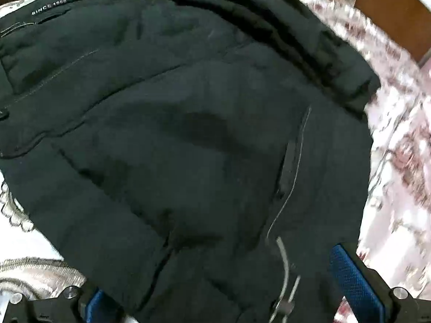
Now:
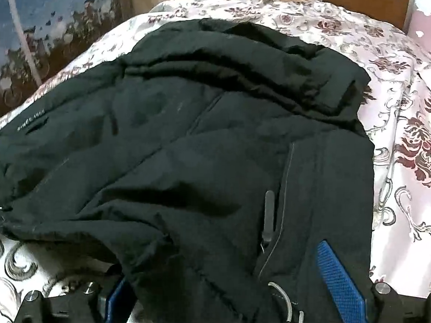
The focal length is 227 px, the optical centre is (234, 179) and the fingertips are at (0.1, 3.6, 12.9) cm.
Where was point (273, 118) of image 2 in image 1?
[295, 79]
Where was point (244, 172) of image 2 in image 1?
[265, 114]
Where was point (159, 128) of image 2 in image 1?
[187, 45]
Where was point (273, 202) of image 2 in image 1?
[292, 153]
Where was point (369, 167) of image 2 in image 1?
[367, 157]
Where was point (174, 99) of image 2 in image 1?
[206, 27]
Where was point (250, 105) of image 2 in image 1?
[277, 61]
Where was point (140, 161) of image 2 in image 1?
[166, 67]
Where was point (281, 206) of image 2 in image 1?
[296, 159]
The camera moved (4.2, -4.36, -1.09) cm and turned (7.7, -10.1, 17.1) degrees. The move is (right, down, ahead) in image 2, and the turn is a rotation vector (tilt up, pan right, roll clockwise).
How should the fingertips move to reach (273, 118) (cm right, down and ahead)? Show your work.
Same point in image 1: (295, 79)
Lens distortion: noticeable, but triangulation still works here
Corrected for the turn = (295, 79) rotated by (-7.7, 10.1, -17.1) degrees = (307, 90)
Parallax in x = 307 − 273 = 34 px
Pixels from centre = 307 − 234 = 73 px
Depth = (focal length × move right − pixels from centre × move ahead) ÷ parallax = (227 × 4.2 − 73 × (-1.09)) ÷ 34 = (953.4 − (-79.57)) ÷ 34 = 1032.97 ÷ 34 = 30.4 cm
Right of the camera ≈ 5.4 cm
Down from the camera ≈ -8.5 cm
From the fingertips = (right, down, depth) − fingertips = (5.4, -8.5, 30.4) − (0.1, 3.6, 12.9) = (5.3, -12.1, 17.5) cm
Between the fingers? no
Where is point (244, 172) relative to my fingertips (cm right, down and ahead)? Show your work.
Same point in image 1: (265, 114)
Lens distortion: small
Corrected for the turn = (265, 114) rotated by (-7.7, 10.1, -17.1) degrees = (289, 132)
Parallax in x = 289 − 244 = 45 px
Pixels from centre = 289 − 234 = 55 px
Depth = (focal length × move right − pixels from centre × move ahead) ÷ parallax = (227 × 4.2 − 55 × (-1.09)) ÷ 45 = (953.4 − (-59.95)) ÷ 45 = 1013.35 ÷ 45 = 22.5 cm
Right of the camera = (x − centre x) × depth ÷ focal length = (244 − 234) × 22.5 ÷ 227 = 1.0 cm
Down from the camera = (y − centre y) × depth ÷ focal length = (172 − 179) × 22.5 ÷ 227 = -0.7 cm
From the fingertips = (right, down, depth) − fingertips = (1.0, -0.7, 22.5) − (0.1, 3.6, 12.9) = (0.9, -4.3, 9.6) cm
Between the fingers? no
